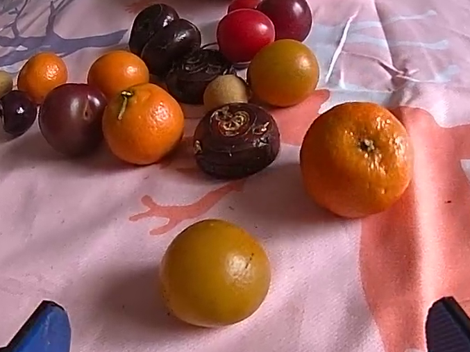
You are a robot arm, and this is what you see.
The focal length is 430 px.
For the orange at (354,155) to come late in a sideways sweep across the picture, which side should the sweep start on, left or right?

left

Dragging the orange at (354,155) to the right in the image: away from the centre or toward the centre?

away from the centre

